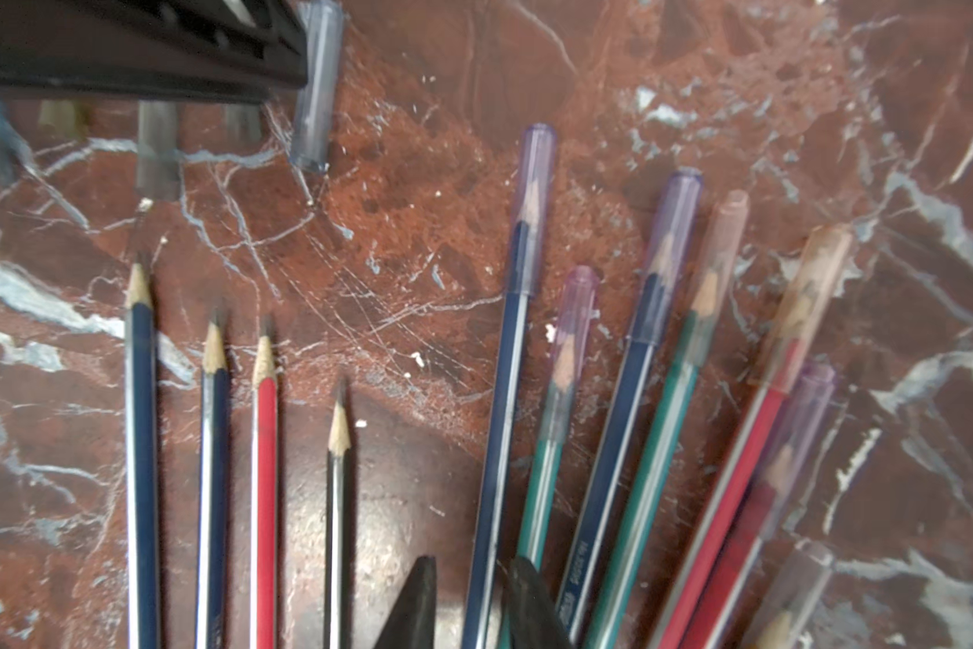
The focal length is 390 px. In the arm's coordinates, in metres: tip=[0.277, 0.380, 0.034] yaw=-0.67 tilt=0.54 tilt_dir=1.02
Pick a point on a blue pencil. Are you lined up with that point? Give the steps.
Blue pencil: at (685, 184)
Going straight down, the gripper lands at: (476, 545)
Error right in the picture ≈ 0.059 m
Error up in the picture ≈ 0.095 m
Picture right, in the arm's axes = (cos(yaw), sin(yaw)) = (cos(-0.67), sin(-0.67)) = (0.784, -0.621)
Picture up, in the arm's axes = (-sin(yaw), cos(yaw)) = (0.621, 0.784)
Move = error right * picture right + error up * picture up = 0.059 * (0.784, -0.621) + 0.095 * (0.621, 0.784) = (0.105, 0.038) m
New position = tip + move = (0.277, 0.380) + (0.105, 0.038) = (0.382, 0.418) m
Distance to move = sqrt(0.105^2 + 0.038^2) = 0.112 m
Lined up (within 0.02 m)? 0.112 >= 0.02, so no
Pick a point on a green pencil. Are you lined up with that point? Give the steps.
Green pencil: at (723, 238)
Going straight down, the gripper lands at: (476, 545)
Error right in the picture ≈ 0.070 m
Error up in the picture ≈ 0.082 m
Picture right, in the arm's axes = (cos(yaw), sin(yaw)) = (cos(-0.67), sin(-0.67)) = (0.784, -0.621)
Picture up, in the arm's axes = (-sin(yaw), cos(yaw)) = (0.621, 0.784)
Move = error right * picture right + error up * picture up = 0.070 * (0.784, -0.621) + 0.082 * (0.621, 0.784) = (0.106, 0.021) m
New position = tip + move = (0.277, 0.380) + (0.106, 0.021) = (0.383, 0.401) m
Distance to move = sqrt(0.106^2 + 0.021^2) = 0.108 m
Lined up (within 0.02 m)? 0.108 >= 0.02, so no
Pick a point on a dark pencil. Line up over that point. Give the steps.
Dark pencil: at (140, 334)
Going straight down, the gripper lands at: (476, 545)
Error right in the picture ≈ -0.104 m
Error up in the picture ≈ 0.057 m
Picture right, in the arm's axes = (cos(yaw), sin(yaw)) = (cos(-0.67), sin(-0.67)) = (0.784, -0.621)
Picture up, in the arm's axes = (-sin(yaw), cos(yaw)) = (0.621, 0.784)
Move = error right * picture right + error up * picture up = -0.104 * (0.784, -0.621) + 0.057 * (0.621, 0.784) = (-0.046, 0.109) m
New position = tip + move = (0.277, 0.380) + (-0.046, 0.109) = (0.231, 0.489) m
Distance to move = sqrt((-0.046)^2 + 0.109^2) = 0.118 m
Lined up before moving (within 0.02 m)? 0.118 >= 0.02, so no
